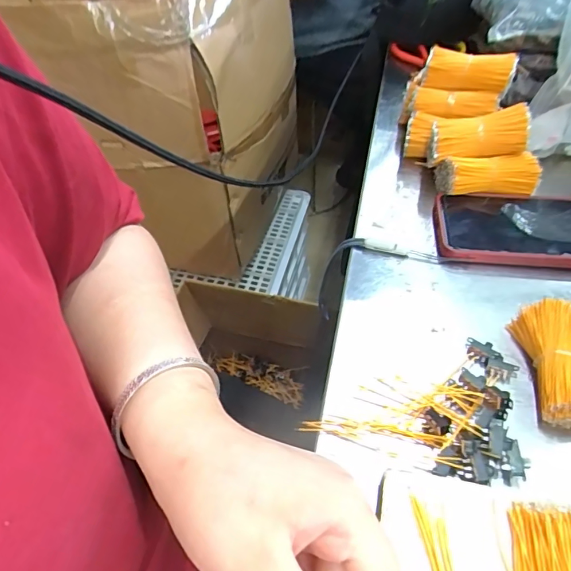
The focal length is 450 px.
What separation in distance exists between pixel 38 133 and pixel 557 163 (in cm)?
47.8

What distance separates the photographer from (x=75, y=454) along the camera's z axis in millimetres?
186

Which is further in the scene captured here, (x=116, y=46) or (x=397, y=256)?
(x=116, y=46)

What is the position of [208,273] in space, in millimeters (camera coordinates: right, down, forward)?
(-161, -26, 935)

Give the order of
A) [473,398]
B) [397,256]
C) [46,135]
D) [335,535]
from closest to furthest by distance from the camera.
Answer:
[335,535] < [46,135] < [473,398] < [397,256]

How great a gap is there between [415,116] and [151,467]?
15.64 inches

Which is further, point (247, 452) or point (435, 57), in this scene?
point (435, 57)

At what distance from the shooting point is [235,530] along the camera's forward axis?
0.576ft

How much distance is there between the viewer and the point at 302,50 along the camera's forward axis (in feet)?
3.741

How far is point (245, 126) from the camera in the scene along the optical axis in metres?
0.708

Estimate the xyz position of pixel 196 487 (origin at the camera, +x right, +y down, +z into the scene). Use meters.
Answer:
(-0.038, 0.085, 0.188)

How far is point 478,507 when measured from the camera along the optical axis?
0.765 feet

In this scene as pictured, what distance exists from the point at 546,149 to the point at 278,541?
44.1cm

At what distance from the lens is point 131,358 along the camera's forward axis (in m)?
0.247

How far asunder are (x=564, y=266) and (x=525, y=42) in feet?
0.883

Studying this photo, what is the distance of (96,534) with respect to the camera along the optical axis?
19.3 centimetres

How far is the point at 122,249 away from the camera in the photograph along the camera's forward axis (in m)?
0.327

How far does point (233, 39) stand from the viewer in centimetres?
61.5

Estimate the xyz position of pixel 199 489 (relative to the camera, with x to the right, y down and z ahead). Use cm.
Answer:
(-3.6, 8.5, 18.7)

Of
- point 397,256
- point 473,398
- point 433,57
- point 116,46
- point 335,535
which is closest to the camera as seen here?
point 335,535

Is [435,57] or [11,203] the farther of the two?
[435,57]

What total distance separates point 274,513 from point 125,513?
3.17 inches

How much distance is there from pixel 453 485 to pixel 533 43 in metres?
0.463
